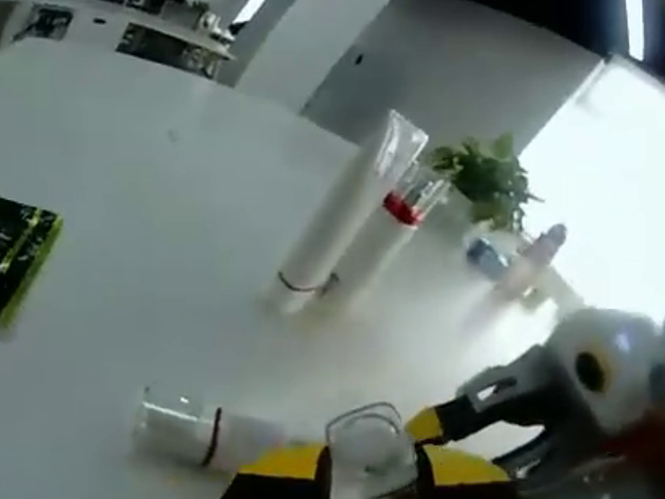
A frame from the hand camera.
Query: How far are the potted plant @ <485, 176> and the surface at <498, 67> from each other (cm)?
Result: approx. 191.1 cm
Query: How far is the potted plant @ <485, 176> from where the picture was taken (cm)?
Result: approx. 97.3 cm
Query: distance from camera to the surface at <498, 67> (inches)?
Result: approx. 86.7 in
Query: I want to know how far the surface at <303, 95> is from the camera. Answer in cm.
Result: approx. 265.4 cm
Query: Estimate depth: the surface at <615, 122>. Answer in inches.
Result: approx. 66.5 in
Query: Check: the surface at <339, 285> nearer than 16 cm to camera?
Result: no
